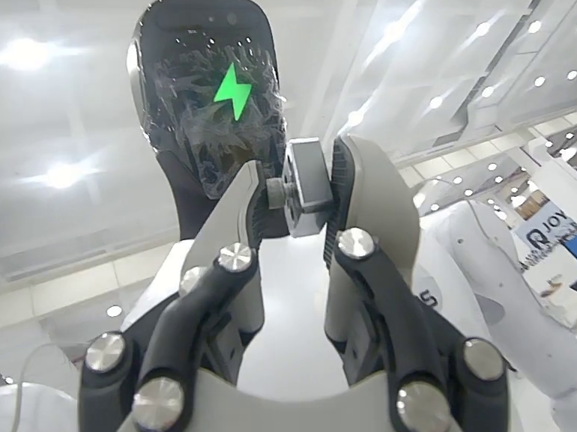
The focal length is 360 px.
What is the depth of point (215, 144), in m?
0.348
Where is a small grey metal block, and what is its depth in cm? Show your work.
Pixel: (309, 193)
Edges: (299, 139), (312, 234)
Span in pixels = √((312 - 299)² + (234 - 139)²) = 96 px
Real span ≈ 3.3 cm
Distance from the camera = focal length × real span / span in pixels = 360 × 3.3 / 96 = 12.4 cm
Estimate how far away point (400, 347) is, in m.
0.067
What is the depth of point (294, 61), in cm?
456.0
